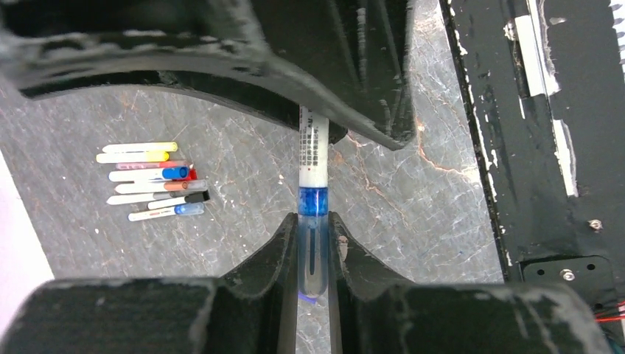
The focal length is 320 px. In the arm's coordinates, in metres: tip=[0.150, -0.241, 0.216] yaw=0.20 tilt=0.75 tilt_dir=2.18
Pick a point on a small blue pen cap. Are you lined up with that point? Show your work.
Small blue pen cap: pixel (176, 172)
Going straight down, the gripper lands at: (382, 157)
Offset right in the picture ≈ -0.247 m
Offset up in the picture ≈ -0.025 m
Picture right, in the arm's axes = (cos(yaw), sin(yaw)) = (cos(0.20), sin(0.20)) = (0.980, 0.199)
Picture up, in the arm's axes = (-sin(yaw), cos(yaw)) = (-0.199, 0.980)
Move = offset right * picture right + offset up * picture up = -0.247 * (0.980, 0.199) + (-0.025) * (-0.199, 0.980) = (-0.237, -0.074) m
Target = tip + move = (0.150, -0.241) + (-0.237, -0.074) = (-0.087, -0.315) m
Length of the move = sqrt((-0.237)^2 + (-0.074)^2) = 0.248 m
Lined up (within 0.02 m)? 0.248 >= 0.02, so no
